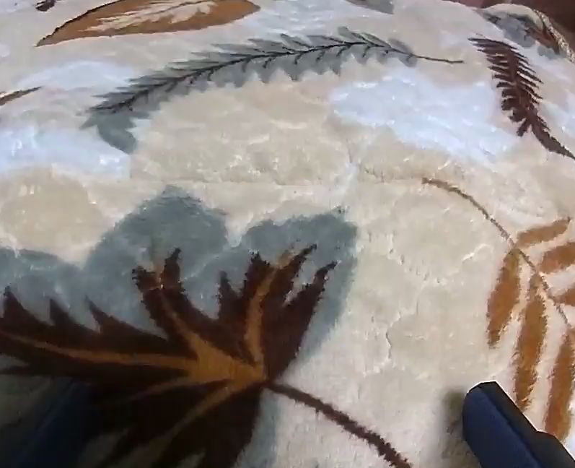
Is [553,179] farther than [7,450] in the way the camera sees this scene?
Yes

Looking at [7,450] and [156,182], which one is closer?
[7,450]

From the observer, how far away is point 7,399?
9.4 centimetres

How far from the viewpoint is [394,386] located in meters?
0.112

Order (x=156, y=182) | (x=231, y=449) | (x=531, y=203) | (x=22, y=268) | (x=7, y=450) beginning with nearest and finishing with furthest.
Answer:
(x=7, y=450)
(x=231, y=449)
(x=22, y=268)
(x=156, y=182)
(x=531, y=203)

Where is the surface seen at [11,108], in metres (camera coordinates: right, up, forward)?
(-0.132, 0.062, 0.179)

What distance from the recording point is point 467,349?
12.2 cm

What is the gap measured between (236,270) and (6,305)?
73 millimetres

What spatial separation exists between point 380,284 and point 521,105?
7.53 inches

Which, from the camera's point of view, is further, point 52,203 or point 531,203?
point 531,203

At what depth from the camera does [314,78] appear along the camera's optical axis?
227mm

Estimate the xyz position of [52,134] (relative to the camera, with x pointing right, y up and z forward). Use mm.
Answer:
(-99, 43, 166)

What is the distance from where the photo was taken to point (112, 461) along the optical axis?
9.0 centimetres

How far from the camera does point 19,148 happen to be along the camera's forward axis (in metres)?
0.157

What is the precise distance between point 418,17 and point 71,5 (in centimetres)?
29.8

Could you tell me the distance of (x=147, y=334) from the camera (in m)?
0.116

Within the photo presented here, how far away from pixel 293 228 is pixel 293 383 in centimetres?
5.6

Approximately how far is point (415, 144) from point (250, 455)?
14.7cm

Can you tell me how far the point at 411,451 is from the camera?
9.9cm

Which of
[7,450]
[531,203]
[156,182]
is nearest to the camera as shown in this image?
[7,450]

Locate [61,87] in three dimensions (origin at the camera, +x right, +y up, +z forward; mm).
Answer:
(-115, 77, 197)

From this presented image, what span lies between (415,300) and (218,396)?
6.7cm

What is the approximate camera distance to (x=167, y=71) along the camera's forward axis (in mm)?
223
